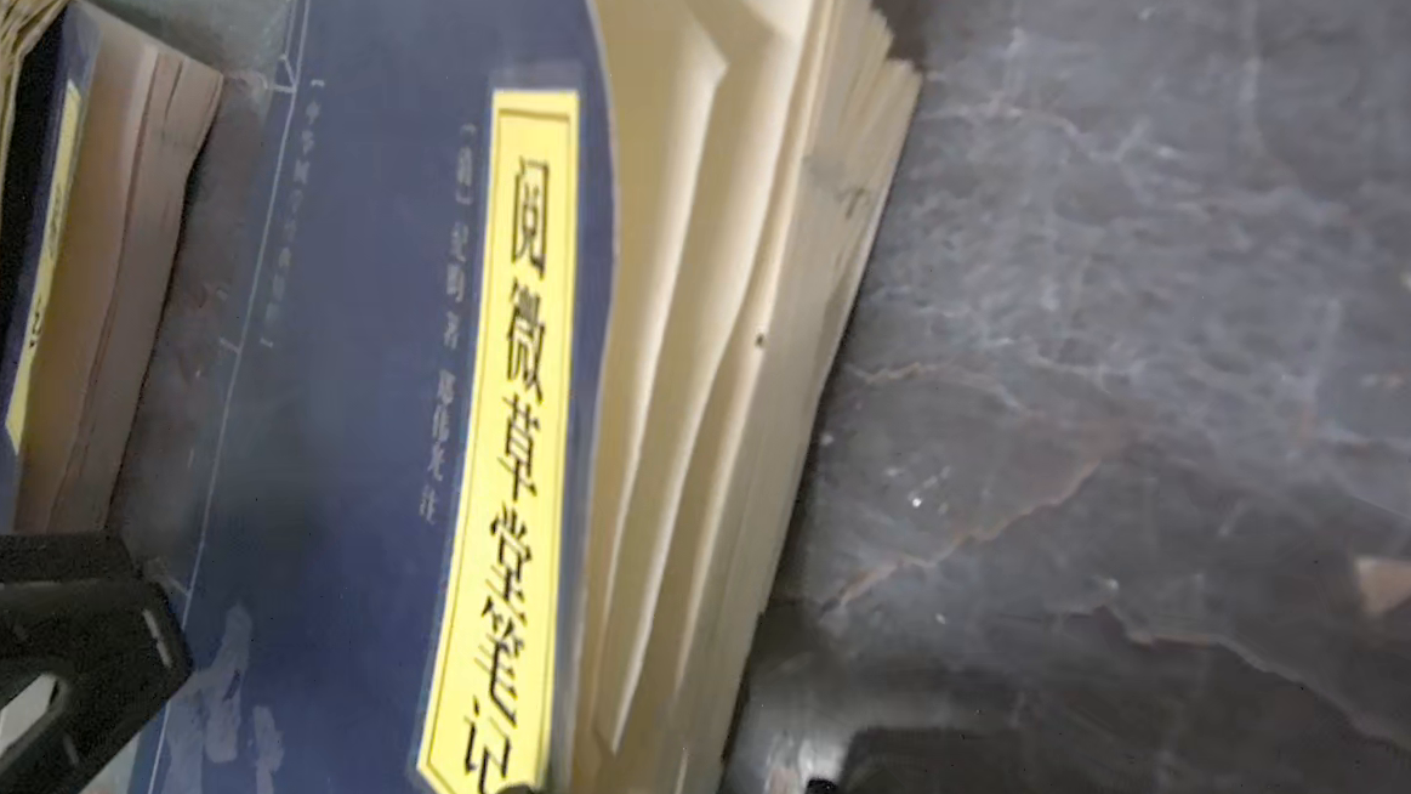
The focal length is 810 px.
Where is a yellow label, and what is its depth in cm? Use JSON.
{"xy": [74, 102], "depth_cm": 19.8}
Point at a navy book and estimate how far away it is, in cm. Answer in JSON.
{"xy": [381, 599], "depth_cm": 12.4}
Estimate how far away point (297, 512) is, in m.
0.146
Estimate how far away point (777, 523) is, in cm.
10.0
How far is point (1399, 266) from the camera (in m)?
0.072
